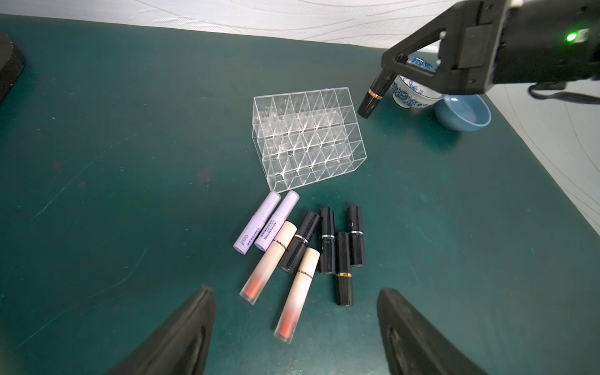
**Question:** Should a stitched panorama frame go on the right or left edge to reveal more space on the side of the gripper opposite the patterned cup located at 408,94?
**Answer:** Left

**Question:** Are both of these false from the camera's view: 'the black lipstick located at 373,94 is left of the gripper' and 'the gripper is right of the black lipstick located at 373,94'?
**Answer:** Yes

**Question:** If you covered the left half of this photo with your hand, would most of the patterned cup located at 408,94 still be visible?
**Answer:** Yes

